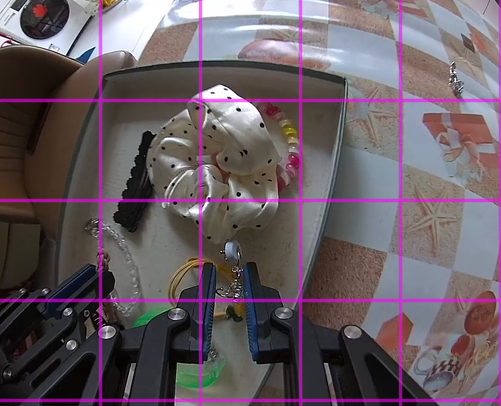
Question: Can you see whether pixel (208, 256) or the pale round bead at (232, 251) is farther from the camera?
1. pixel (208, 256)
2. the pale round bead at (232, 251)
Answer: 1

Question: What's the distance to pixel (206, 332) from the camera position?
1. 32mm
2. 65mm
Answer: 2

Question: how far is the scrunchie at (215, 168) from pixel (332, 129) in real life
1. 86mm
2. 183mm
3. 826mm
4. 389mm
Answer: 1

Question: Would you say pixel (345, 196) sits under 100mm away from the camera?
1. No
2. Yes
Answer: 1

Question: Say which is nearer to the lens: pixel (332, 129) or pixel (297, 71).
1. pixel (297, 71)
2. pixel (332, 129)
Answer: 1

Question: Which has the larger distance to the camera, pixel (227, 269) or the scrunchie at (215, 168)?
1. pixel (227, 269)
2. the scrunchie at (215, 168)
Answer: 1

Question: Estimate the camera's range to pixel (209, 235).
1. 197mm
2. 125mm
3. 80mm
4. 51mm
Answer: 2

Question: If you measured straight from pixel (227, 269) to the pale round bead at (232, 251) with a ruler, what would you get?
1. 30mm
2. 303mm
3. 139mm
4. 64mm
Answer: 1

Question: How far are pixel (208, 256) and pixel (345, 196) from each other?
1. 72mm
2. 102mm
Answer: 2

